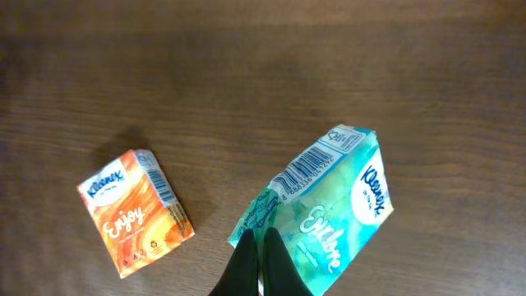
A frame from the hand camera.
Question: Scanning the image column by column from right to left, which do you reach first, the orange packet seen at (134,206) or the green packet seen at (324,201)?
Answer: the green packet

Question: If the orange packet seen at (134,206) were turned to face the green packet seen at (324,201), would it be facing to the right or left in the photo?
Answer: right

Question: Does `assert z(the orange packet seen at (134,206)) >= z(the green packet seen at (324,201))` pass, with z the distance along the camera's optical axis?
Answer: yes

